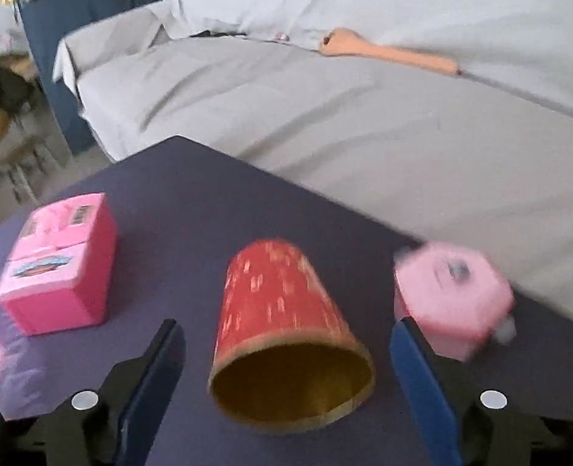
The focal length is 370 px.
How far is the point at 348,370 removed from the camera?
170mm

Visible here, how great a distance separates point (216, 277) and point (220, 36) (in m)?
1.363

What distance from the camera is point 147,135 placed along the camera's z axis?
71.8cm

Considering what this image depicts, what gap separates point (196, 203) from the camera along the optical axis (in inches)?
13.42

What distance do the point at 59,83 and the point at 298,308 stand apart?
6.638ft

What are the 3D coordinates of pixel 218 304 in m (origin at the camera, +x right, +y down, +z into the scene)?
(-0.045, 0.046, 0.240)

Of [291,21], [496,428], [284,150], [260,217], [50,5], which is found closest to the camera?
[496,428]

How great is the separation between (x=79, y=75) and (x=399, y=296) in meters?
1.770

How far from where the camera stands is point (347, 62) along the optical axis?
0.762 m

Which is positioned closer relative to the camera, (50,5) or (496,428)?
(496,428)

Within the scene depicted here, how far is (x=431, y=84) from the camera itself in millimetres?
601

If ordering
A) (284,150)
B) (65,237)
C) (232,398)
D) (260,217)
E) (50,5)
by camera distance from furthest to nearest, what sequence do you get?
1. (50,5)
2. (284,150)
3. (260,217)
4. (65,237)
5. (232,398)

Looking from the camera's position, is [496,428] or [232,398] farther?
[232,398]

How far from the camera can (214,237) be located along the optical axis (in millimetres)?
296

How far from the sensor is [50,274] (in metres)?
0.207

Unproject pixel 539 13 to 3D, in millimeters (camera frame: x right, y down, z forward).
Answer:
(476, -412, 498)

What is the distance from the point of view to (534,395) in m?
0.157

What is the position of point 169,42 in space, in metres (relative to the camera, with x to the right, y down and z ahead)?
(-0.494, -0.796, 1.380)

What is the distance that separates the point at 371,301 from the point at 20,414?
238 mm

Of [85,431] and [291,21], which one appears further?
[291,21]

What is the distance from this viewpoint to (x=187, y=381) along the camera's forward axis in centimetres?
19.5

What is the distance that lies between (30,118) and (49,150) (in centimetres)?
70.5

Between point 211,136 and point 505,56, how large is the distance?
1.915 ft
